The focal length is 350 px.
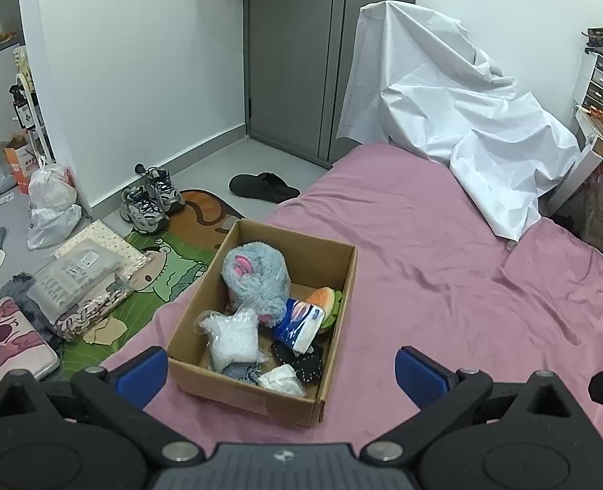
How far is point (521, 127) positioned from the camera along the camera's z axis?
699 millimetres

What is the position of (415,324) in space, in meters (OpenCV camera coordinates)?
(0.150, 0.101, 0.430)

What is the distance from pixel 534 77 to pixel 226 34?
1.223 meters

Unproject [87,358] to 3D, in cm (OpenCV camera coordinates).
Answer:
(-58.4, 30.4, 78.6)

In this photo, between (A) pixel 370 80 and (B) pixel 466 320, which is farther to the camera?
(A) pixel 370 80

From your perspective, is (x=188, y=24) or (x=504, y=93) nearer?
(x=504, y=93)

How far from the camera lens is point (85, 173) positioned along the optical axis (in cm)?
109.8

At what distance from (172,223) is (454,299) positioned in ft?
3.392

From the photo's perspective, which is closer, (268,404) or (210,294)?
(268,404)

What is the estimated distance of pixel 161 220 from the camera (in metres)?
1.142

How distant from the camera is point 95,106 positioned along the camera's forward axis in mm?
1014

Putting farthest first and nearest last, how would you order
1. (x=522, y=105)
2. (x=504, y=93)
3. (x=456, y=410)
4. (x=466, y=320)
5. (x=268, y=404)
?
(x=504, y=93) > (x=522, y=105) > (x=466, y=320) > (x=268, y=404) > (x=456, y=410)

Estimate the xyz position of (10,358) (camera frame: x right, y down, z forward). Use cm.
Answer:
(-77.4, 29.1, 64.8)

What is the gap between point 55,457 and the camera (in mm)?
44

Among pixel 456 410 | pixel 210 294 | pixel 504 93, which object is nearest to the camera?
pixel 456 410

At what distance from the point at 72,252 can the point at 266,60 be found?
114.0cm

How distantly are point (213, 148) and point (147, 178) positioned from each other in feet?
1.464

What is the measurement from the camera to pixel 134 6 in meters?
0.912

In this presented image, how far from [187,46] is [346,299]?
130.9cm

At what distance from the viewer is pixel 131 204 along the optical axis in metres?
1.141

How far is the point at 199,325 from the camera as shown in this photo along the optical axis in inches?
13.69

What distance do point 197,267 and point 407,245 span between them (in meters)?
0.728

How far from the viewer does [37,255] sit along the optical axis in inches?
40.72
